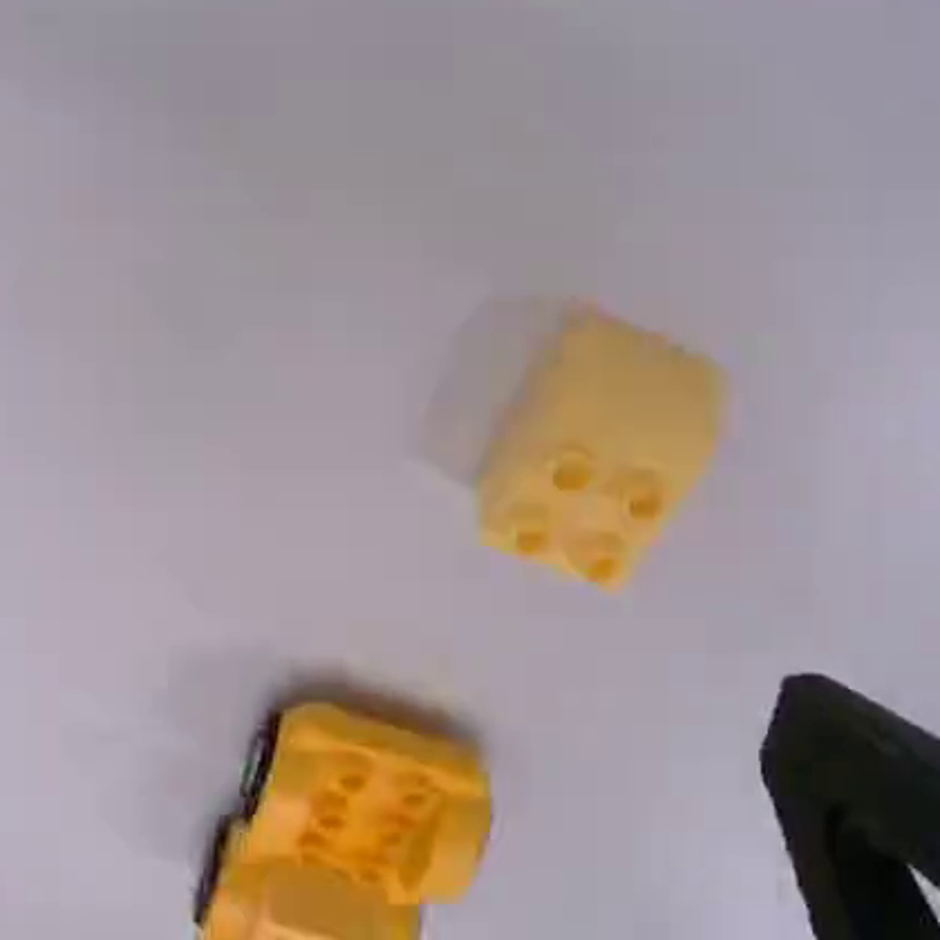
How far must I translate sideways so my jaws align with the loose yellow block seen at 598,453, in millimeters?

46 mm right

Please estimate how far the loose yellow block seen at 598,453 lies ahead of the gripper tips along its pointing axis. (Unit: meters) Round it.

0.08 m

